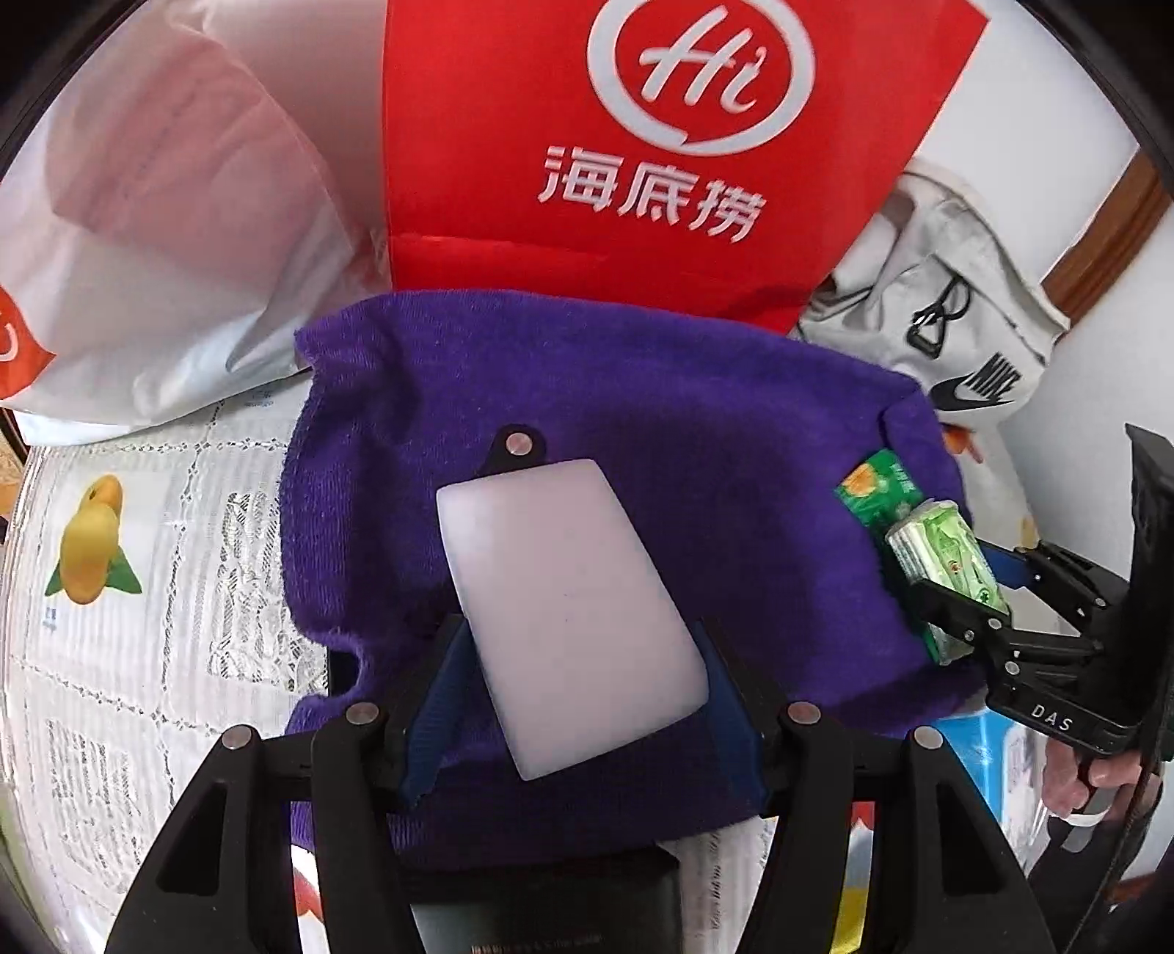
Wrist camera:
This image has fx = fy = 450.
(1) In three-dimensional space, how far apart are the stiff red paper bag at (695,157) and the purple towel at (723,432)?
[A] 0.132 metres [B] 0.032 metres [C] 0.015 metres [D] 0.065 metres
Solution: A
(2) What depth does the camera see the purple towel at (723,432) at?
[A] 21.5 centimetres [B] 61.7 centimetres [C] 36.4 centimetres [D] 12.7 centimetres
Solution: A
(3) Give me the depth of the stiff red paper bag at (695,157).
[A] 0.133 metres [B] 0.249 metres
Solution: A
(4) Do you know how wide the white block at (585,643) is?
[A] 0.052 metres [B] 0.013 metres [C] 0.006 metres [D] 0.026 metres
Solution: A
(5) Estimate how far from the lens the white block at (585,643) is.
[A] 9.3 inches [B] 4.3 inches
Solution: B
